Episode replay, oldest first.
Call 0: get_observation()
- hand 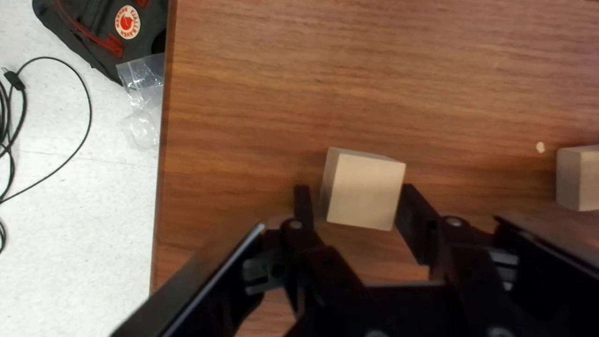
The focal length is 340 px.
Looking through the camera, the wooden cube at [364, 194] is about 6.0 in away.
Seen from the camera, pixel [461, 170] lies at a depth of 7.0 in.
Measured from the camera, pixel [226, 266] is 4.0 in away.
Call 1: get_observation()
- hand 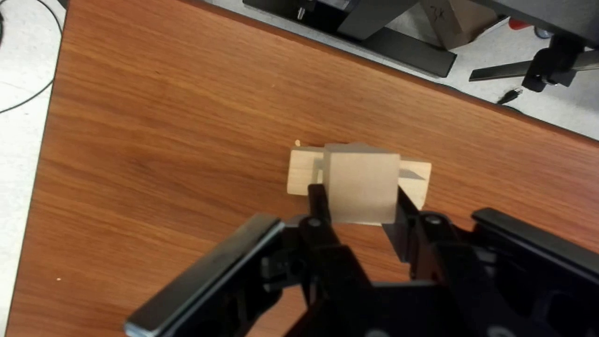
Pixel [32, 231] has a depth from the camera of 11.0 in.
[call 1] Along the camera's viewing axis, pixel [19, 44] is 37.9 in out.
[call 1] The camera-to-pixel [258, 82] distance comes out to 10.3 in.
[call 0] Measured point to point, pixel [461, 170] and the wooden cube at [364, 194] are 2.4 in apart.
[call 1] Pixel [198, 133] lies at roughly 10.6 in from the camera.
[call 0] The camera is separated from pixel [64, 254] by 38.6 in.
